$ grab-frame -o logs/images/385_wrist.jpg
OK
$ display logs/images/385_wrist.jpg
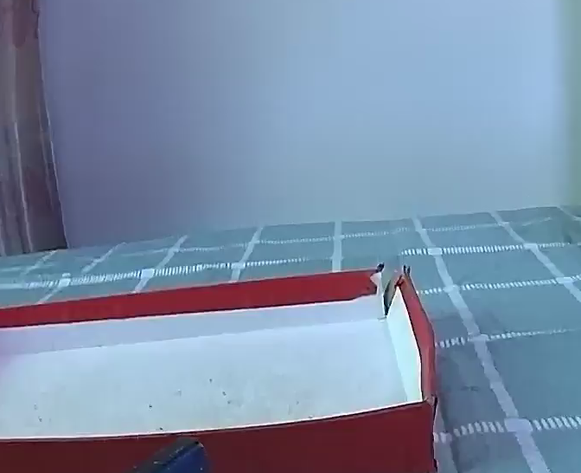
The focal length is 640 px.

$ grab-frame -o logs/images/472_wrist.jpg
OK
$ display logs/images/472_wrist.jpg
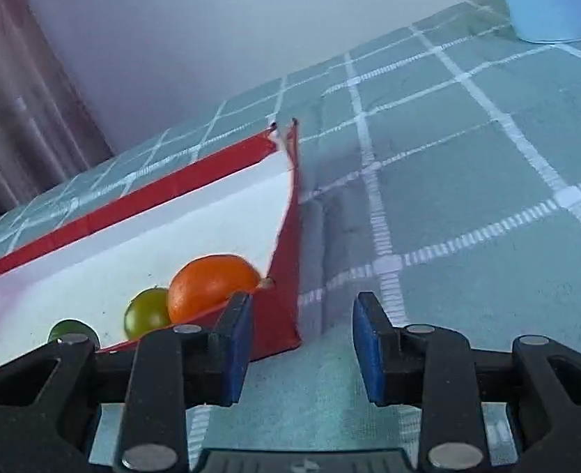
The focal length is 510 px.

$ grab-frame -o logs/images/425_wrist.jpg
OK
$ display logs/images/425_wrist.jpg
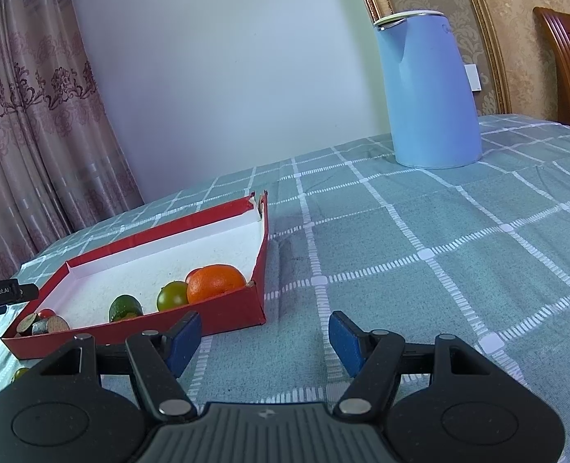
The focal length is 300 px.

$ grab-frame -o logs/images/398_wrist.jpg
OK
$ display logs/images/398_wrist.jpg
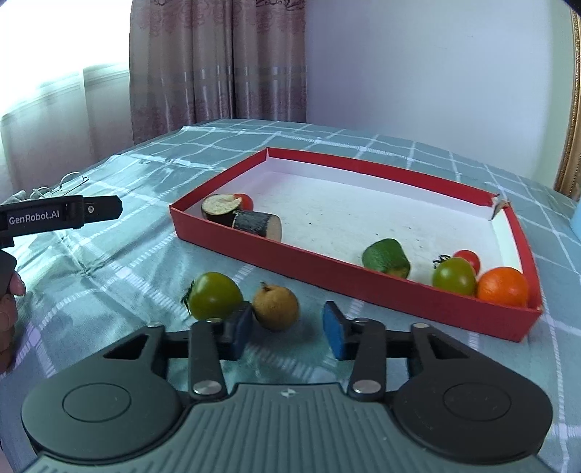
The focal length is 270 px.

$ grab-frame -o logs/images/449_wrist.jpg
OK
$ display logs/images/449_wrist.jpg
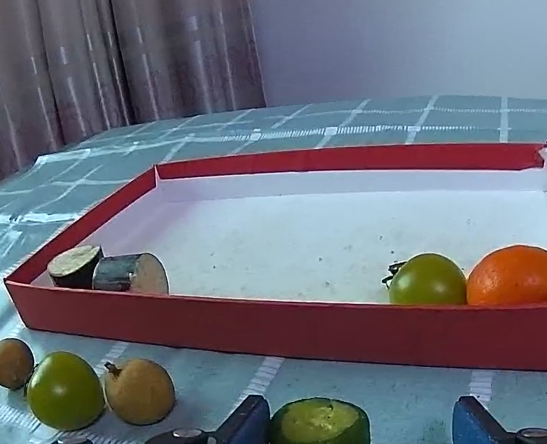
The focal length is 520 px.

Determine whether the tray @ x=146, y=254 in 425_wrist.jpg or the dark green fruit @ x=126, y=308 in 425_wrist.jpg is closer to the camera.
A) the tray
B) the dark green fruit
B

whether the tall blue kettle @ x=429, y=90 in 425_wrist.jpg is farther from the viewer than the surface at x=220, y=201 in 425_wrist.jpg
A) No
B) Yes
A

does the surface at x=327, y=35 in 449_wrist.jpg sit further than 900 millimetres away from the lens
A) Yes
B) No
A

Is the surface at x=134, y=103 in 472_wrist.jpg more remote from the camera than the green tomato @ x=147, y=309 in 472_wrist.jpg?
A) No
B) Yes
B

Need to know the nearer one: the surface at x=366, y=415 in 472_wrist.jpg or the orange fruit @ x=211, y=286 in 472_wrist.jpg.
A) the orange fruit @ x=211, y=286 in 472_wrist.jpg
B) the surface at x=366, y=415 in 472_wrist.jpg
B

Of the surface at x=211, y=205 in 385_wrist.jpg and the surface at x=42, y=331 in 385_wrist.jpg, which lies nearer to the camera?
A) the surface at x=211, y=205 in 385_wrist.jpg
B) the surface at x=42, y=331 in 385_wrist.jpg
B

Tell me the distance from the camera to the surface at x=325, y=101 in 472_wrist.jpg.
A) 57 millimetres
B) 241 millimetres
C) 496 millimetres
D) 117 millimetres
C

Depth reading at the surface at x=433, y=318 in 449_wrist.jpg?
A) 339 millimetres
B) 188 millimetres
B

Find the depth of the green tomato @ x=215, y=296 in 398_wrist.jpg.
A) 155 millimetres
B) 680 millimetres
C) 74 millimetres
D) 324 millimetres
A

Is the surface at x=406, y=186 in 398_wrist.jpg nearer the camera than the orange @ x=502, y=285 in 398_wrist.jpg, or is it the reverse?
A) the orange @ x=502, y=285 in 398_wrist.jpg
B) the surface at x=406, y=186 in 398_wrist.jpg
A

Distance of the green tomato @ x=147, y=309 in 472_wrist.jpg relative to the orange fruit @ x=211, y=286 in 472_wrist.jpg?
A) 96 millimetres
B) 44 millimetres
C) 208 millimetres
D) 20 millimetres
B

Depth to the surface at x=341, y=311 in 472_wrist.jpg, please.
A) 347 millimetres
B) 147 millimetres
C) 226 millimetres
C

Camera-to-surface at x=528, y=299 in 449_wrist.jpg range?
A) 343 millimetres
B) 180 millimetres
B

